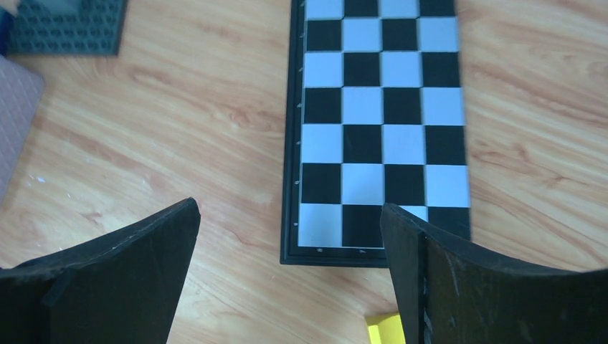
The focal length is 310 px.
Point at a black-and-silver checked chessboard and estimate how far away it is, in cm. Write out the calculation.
Position in the image: (376, 150)
Endpoints: (286, 133), (464, 133)
Size in the image = 464 − 286 = 178 px
True size ≈ 15.5 cm
Distance = focal length × true size / size in the image = 310 × 15.5 / 178 = 27.0 cm
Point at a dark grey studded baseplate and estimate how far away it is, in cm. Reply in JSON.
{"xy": [85, 34], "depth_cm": 34.7}
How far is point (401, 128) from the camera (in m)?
0.27
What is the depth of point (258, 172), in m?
0.31
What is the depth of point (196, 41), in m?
0.34
